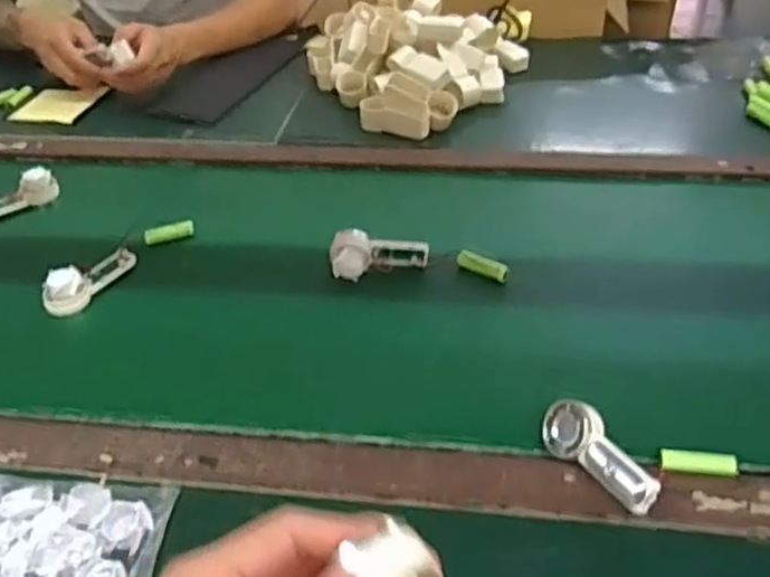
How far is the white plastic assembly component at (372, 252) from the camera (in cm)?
73.3
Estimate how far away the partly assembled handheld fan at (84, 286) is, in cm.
73.3
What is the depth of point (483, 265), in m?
0.731
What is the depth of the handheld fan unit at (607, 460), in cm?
52.6
